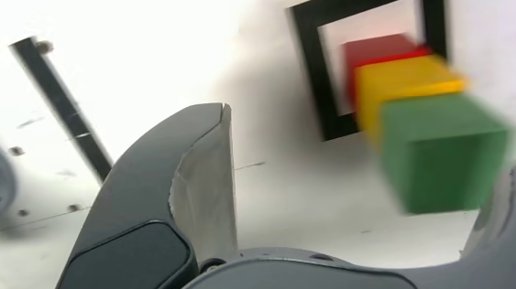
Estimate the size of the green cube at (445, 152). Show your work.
Real size: about 5.4 cm
Edges: (441, 95), (450, 211)
Size in pixels = sqrt((450 - 441)^2 + (211 - 95)^2) = 116 px
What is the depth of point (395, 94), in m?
0.17
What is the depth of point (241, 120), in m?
0.28
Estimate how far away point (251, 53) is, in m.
0.25
